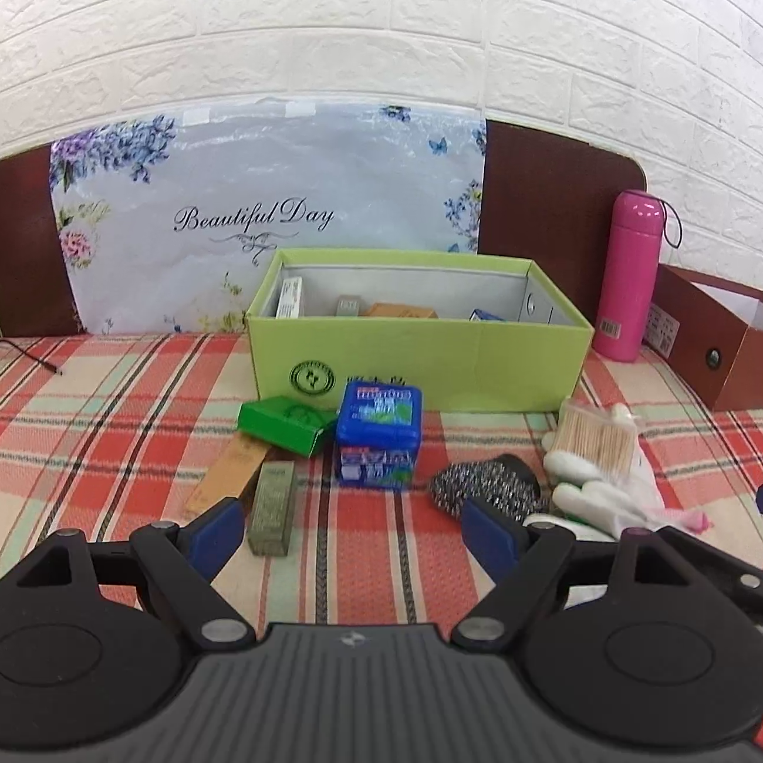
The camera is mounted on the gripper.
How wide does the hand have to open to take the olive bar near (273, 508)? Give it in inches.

I'd estimate 1.0 in.

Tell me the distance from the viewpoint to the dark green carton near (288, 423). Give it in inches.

About 11.5 in.

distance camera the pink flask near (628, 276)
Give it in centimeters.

Around 39.8 cm.

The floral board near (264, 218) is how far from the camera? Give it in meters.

I'd estimate 0.424 m.

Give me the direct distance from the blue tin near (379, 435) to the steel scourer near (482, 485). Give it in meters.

Approximately 0.073 m.

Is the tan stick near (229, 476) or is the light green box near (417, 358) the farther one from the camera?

Farther: the light green box

